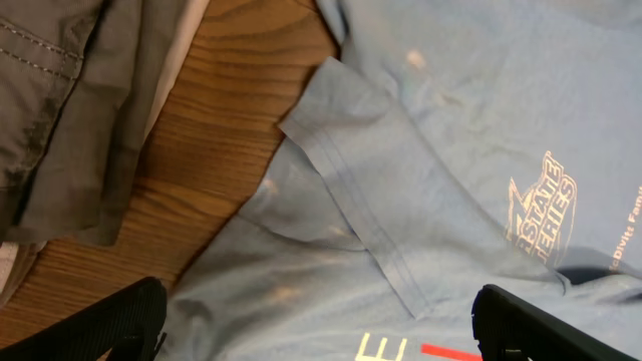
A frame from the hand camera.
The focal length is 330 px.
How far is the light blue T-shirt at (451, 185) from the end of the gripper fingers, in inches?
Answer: 6.0 inches from the fingertips.
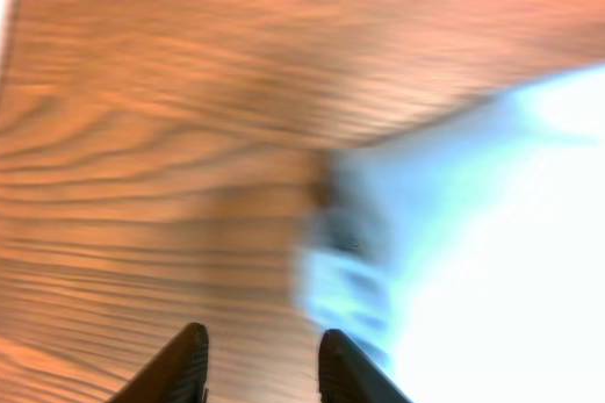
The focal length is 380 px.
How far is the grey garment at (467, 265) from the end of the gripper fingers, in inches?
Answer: 4.0 inches from the fingertips.
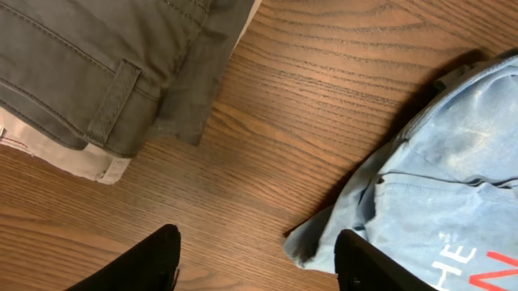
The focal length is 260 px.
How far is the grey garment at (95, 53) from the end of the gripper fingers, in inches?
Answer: 4.8 inches from the fingertips.
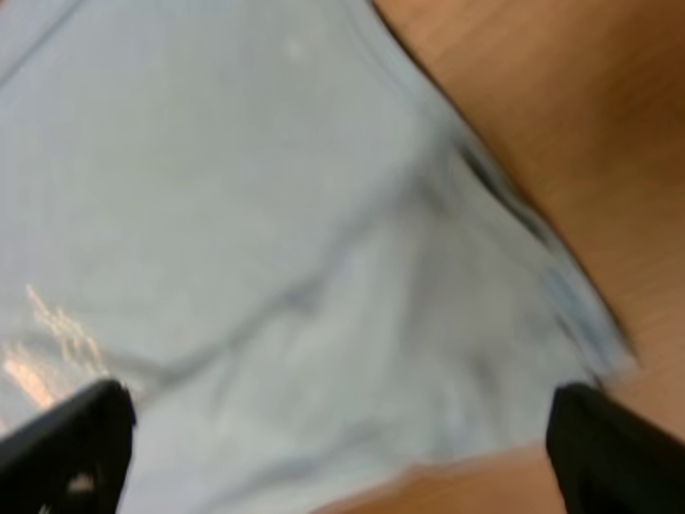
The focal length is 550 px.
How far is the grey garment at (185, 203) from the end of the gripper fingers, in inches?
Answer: 7.7 inches from the fingertips.
